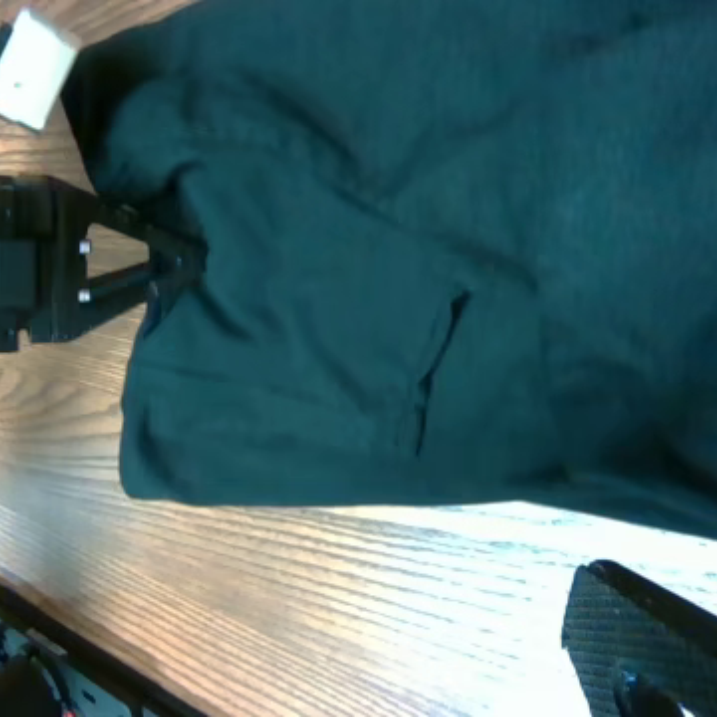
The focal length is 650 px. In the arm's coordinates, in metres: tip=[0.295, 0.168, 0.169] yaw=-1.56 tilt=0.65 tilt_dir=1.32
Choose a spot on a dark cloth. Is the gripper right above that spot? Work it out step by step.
Dark cloth: pixel (542, 208)
Going straight down, the gripper lands at: (555, 350)
Offset right in the picture ≈ -0.010 m
Offset up in the picture ≈ 0.049 m
Picture right, in the arm's axes = (cos(yaw), sin(yaw)) = (cos(-1.56), sin(-1.56)) = (0.011, -1.000)
Picture up, in the arm's axes = (-sin(yaw), cos(yaw)) = (1.000, 0.011)
Move = offset right · picture right + offset up · picture up = -0.010 · (0.011, -1.000) + 0.049 · (1.000, 0.011) = (0.049, 0.011) m
New position = tip + move = (0.295, 0.168) + (0.049, 0.011) = (0.344, 0.179) m
Length of the move = √(0.049² + 0.011²) = 0.050 m
Lined up (within 0.02 m)? 0.050 ≥ 0.02, so no
